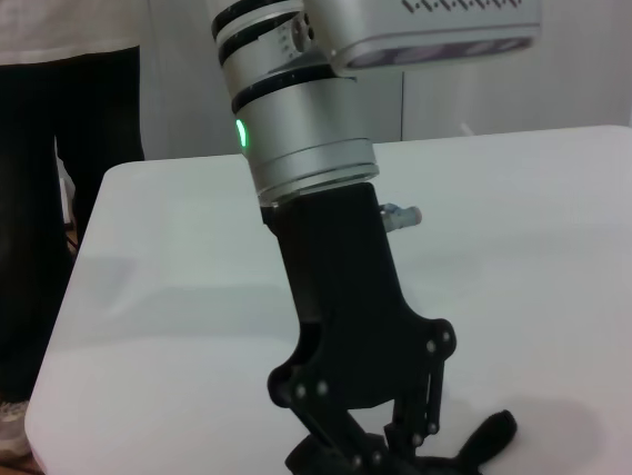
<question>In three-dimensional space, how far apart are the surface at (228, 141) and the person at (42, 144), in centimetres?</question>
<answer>67.9 centimetres</answer>
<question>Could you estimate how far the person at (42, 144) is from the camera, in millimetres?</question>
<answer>1201 millimetres</answer>
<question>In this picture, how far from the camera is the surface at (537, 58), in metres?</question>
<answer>1.167 metres</answer>
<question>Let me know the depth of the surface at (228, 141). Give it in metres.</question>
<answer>1.827 metres</answer>
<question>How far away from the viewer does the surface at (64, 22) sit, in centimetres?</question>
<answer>107.9 centimetres</answer>
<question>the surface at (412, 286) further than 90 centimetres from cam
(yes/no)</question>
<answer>No</answer>
